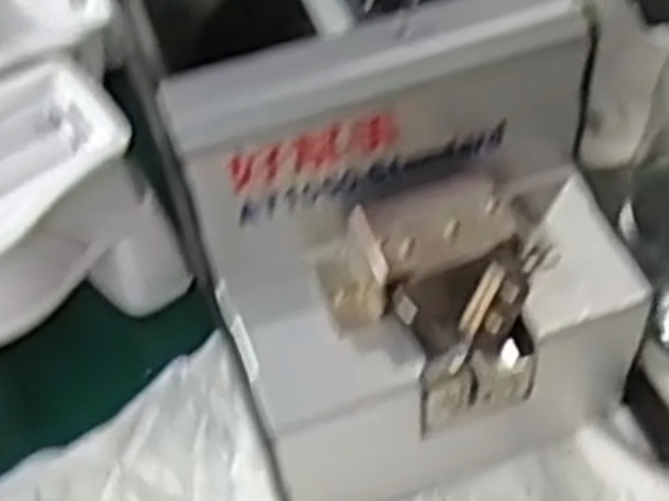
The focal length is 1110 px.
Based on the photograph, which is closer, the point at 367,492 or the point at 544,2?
the point at 544,2

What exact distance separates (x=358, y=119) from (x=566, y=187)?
0.279 ft

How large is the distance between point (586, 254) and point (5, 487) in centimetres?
21.8

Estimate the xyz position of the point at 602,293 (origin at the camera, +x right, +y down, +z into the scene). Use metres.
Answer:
(0.082, 0.013, 0.335)

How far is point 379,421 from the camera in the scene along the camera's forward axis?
1.251 feet

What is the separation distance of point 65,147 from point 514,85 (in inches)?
5.87

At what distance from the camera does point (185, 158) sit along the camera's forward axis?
30.1cm

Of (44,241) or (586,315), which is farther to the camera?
(44,241)

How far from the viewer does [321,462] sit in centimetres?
38.1

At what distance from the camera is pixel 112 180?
375mm

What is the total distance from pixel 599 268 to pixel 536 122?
4.9 cm

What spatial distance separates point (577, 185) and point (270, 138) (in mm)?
111

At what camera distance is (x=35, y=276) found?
37.9 cm

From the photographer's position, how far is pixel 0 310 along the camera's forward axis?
1.254 ft

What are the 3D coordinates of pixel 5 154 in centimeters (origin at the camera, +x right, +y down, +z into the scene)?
(-10.7, -3.2, 37.1)

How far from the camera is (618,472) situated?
1.245ft

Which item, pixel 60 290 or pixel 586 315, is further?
pixel 60 290

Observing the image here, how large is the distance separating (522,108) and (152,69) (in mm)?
110

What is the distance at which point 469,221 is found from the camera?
1.070 ft

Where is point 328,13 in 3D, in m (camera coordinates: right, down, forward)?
(-0.002, -0.073, 0.344)

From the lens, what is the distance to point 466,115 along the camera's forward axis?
32.8 centimetres
